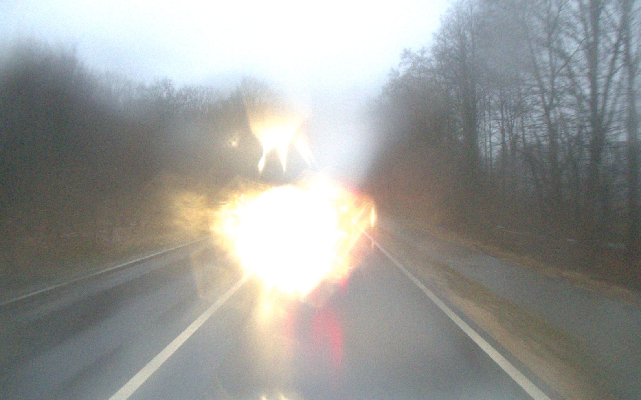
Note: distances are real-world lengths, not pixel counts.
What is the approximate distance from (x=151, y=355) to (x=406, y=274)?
322 inches

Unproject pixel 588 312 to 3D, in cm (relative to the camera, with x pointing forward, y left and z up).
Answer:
(969, -414, -166)

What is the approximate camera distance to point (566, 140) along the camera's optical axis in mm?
27415

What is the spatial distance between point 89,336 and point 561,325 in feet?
19.0

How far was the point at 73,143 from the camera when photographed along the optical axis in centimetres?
3169

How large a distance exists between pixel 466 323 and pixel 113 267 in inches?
373

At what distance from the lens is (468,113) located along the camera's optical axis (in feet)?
123

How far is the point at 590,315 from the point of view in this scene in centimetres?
940

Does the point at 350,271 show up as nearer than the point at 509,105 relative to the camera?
Yes

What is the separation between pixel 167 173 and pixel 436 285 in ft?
109

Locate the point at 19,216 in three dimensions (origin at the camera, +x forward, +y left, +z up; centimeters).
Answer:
(2333, 1085, -56)

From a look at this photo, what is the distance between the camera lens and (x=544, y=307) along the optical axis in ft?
29.8

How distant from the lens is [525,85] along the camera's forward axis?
79.0 feet

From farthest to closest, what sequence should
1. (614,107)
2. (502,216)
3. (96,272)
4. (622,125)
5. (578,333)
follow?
1. (502,216)
2. (614,107)
3. (622,125)
4. (96,272)
5. (578,333)

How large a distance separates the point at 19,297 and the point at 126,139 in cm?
2276

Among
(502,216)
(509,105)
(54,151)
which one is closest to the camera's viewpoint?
(509,105)

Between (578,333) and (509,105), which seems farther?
(509,105)

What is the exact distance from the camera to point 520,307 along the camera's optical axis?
31.4ft

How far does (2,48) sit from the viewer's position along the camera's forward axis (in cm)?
2995

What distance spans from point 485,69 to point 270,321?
61.9 feet

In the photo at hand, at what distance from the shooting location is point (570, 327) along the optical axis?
7789 mm

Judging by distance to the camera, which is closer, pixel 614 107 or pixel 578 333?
pixel 578 333

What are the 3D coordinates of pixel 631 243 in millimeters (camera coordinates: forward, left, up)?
(18762, -9358, -1235)
